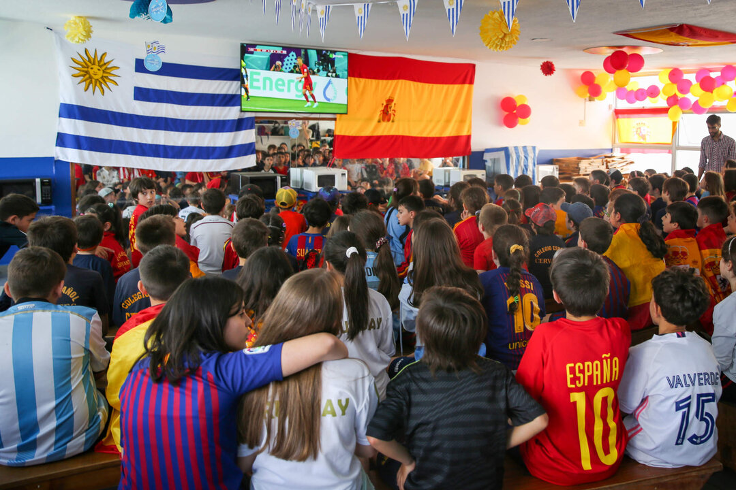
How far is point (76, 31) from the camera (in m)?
5.648
